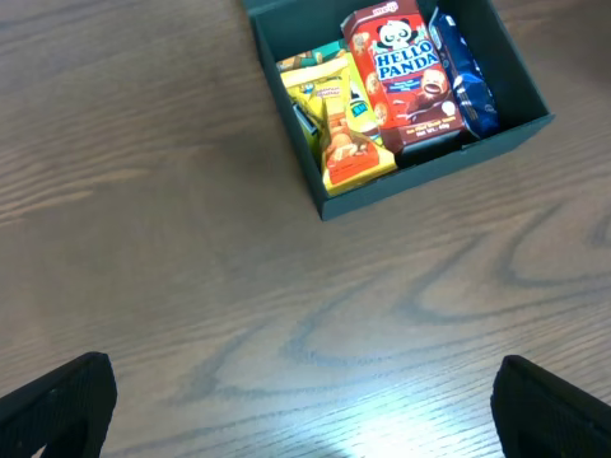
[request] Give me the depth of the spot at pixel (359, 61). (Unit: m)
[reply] Estimated at 0.389 metres.
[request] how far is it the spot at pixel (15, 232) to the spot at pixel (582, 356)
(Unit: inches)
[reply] Best guess: 22.0 inches.
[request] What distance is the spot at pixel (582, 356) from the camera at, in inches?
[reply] It's 14.7 inches away.
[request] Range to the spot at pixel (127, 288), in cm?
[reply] 39.9 centimetres, roughly.
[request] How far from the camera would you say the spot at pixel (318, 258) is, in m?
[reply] I'd say 0.398 metres.
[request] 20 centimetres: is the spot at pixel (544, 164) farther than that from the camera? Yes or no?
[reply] Yes.
